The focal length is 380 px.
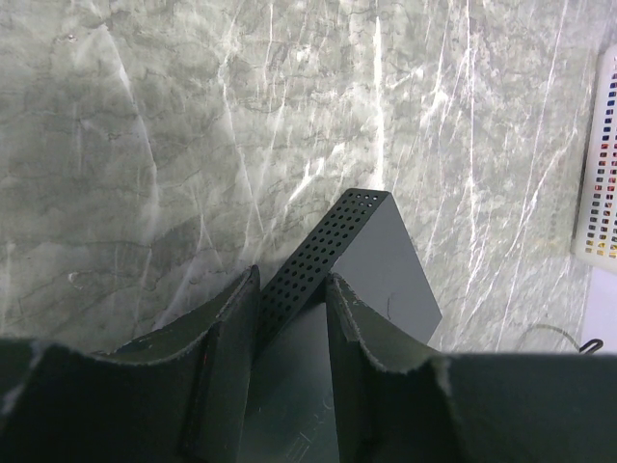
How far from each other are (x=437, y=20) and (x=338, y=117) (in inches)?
4.05

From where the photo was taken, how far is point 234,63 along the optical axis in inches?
5.38

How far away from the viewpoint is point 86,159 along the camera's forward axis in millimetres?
109

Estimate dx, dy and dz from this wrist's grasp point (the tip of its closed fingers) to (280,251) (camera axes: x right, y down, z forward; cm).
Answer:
(-0.6, -1.0, 1.5)

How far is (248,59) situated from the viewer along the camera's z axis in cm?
14.0

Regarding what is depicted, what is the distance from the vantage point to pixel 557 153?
416 mm

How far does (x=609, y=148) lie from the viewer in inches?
18.52

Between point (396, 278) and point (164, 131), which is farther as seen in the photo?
point (396, 278)

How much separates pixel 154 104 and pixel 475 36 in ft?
0.755

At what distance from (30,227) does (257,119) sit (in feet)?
0.275

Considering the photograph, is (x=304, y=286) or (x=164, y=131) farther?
(x=304, y=286)

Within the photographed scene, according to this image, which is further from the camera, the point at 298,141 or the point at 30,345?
the point at 298,141

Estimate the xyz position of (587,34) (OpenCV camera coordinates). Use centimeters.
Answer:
(31.8, -22.7, 42.5)

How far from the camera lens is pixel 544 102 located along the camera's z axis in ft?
1.191

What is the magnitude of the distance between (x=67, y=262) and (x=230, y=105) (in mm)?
76

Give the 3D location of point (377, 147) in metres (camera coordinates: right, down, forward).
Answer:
(0.037, -0.046, 0.199)

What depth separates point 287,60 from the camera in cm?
15.2

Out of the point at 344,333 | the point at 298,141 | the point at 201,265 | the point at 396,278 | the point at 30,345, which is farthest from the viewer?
the point at 396,278

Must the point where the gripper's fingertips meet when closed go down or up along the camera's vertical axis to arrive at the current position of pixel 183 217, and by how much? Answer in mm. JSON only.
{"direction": "up", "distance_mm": 23}

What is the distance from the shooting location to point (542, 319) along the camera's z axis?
0.477 meters

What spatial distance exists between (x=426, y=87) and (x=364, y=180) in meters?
0.076

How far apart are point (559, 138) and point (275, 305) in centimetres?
41.2

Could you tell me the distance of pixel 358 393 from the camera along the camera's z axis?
6.3cm

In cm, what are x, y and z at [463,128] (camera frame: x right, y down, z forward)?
(10.8, -7.3, 26.0)

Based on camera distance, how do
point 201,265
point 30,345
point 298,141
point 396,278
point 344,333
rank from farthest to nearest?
1. point 396,278
2. point 298,141
3. point 201,265
4. point 344,333
5. point 30,345

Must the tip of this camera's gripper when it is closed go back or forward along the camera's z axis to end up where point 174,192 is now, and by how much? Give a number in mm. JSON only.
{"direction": "back", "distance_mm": 20}

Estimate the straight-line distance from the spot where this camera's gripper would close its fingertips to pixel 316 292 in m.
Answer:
0.014
